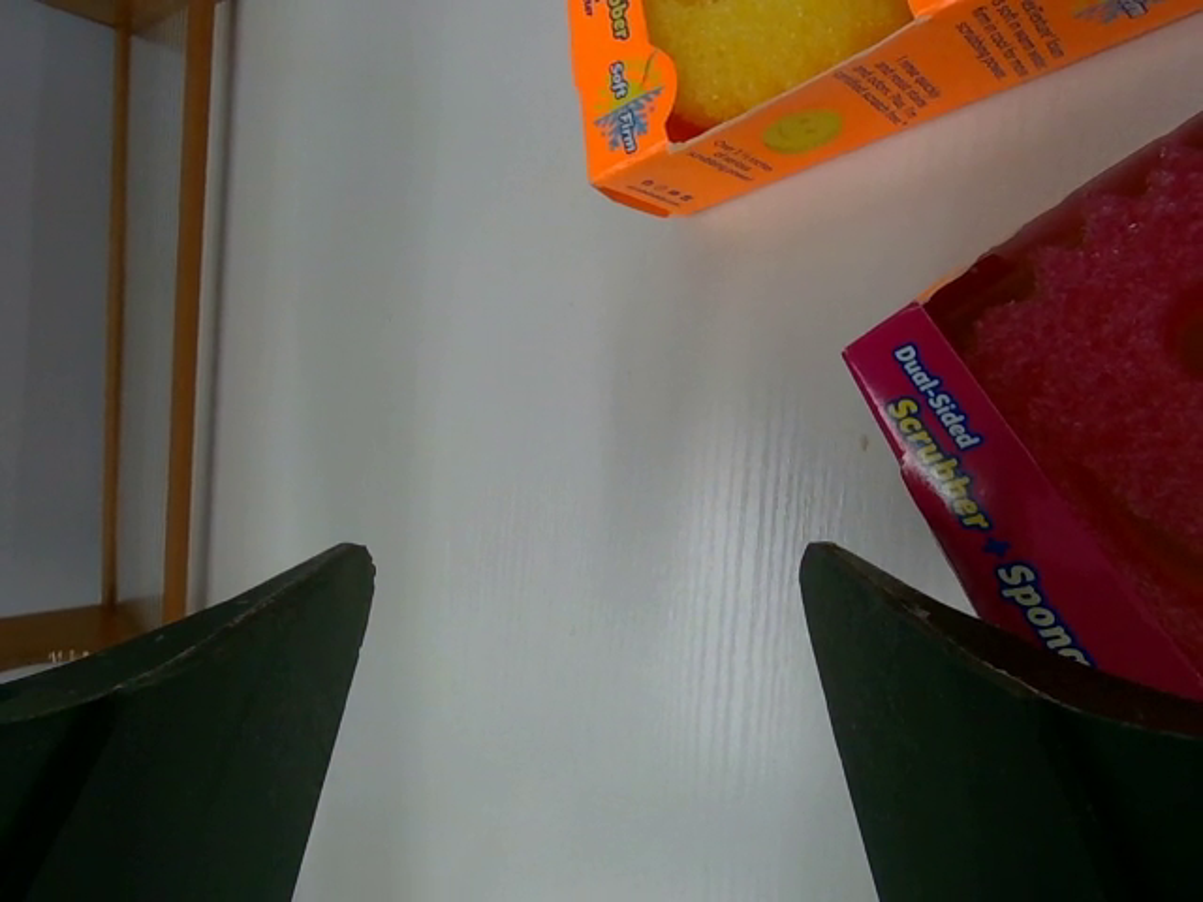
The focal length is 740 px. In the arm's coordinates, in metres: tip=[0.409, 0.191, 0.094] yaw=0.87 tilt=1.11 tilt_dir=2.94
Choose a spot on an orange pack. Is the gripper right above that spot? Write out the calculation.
Orange pack: pixel (963, 51)
Spot straight below the gripper: (778, 537)
Gap right in the image ≈ 0.060 m
Gap up in the image ≈ 0.101 m
Image right, in the arm's axes = (cos(yaw), sin(yaw)) = (cos(0.87), sin(0.87)) = (0.645, 0.764)
Image up, in the arm's axes = (-sin(yaw), cos(yaw)) = (-0.764, 0.645)
Move = gap right × image right + gap up × image up = 0.060 × (0.645, 0.764) + 0.101 × (-0.764, 0.645) = (-0.038, 0.111) m
Target = tip + move = (0.409, 0.191) + (-0.038, 0.111) = (0.371, 0.302) m
Length of the move = √((-0.038)² + 0.111²) = 0.117 m
Lined up (within 0.02 m)? 0.117 ≥ 0.02, so no
